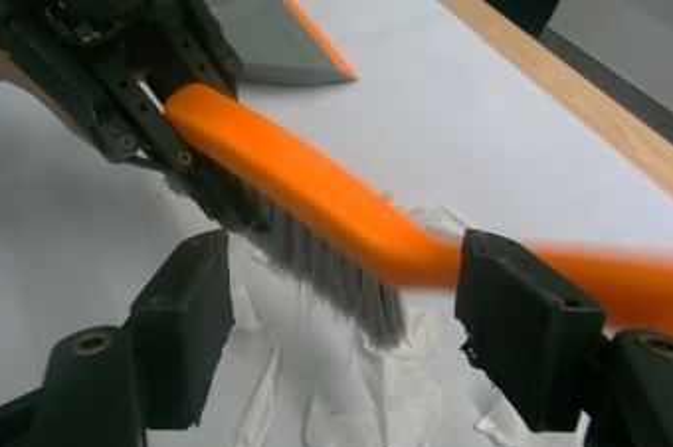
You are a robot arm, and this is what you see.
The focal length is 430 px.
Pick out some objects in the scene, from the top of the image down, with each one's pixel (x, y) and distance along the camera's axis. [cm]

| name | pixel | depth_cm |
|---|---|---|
| white paper scrap | [440, 220] | 31.1 |
| white paper scrap | [244, 311] | 25.3 |
| white paper scrap | [422, 335] | 25.7 |

